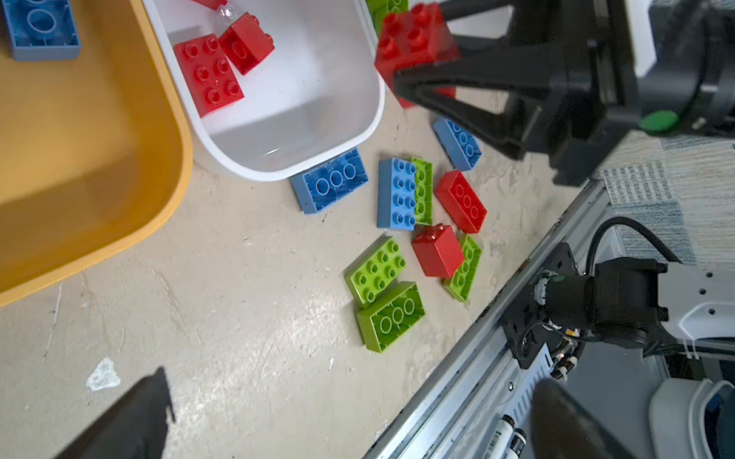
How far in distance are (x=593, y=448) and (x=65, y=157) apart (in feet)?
0.92

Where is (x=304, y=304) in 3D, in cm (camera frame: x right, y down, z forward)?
(-5.3, 5.5, 34.4)

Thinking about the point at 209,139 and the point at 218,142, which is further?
the point at 218,142

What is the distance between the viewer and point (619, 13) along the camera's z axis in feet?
0.55

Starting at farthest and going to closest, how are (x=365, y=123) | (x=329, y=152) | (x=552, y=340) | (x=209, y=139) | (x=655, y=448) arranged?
1. (x=655, y=448)
2. (x=552, y=340)
3. (x=365, y=123)
4. (x=329, y=152)
5. (x=209, y=139)

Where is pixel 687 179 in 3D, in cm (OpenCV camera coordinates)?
(51.9, -8.0, 68.0)

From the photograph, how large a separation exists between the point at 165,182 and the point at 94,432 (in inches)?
7.03

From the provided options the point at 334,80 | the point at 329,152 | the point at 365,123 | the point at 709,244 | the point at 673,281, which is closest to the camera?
the point at 329,152

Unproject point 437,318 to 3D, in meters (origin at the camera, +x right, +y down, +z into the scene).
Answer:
(0.072, 0.084, 0.450)

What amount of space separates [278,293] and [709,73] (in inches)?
11.36

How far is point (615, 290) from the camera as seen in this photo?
46.8cm

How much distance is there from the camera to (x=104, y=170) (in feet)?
0.81

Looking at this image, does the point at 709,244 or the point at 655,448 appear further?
the point at 655,448

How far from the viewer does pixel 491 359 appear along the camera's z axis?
50.5 cm

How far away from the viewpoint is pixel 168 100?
0.21m

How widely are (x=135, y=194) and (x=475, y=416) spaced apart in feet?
1.32

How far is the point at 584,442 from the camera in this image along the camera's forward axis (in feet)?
0.26

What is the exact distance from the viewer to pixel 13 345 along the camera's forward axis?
22.4 centimetres

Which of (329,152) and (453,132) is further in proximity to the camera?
(453,132)

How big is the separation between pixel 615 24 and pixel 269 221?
254 millimetres

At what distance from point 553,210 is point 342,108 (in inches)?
16.73

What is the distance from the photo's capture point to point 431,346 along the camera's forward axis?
44.2 cm

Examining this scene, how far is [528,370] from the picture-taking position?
55.0 cm
